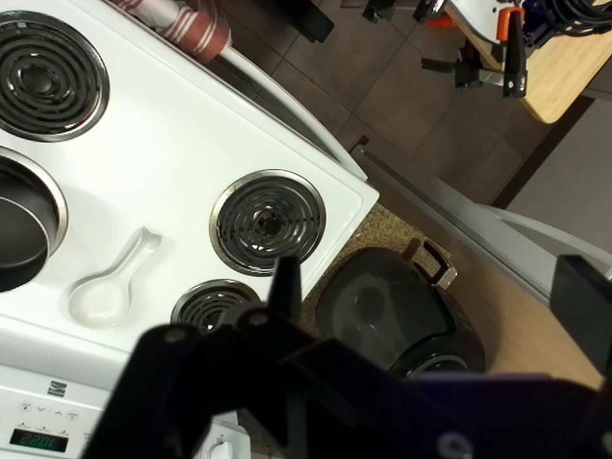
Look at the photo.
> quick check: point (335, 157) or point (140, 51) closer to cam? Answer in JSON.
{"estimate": "point (140, 51)"}
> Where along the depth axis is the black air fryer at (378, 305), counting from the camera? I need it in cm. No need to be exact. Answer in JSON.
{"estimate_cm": 101}
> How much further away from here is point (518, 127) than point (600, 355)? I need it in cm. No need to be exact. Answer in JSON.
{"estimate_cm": 214}
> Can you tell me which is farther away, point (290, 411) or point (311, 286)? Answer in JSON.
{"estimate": "point (311, 286)"}
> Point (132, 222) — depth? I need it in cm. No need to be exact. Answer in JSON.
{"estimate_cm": 89}
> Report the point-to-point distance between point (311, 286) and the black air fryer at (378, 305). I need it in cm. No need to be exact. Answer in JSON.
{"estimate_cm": 16}
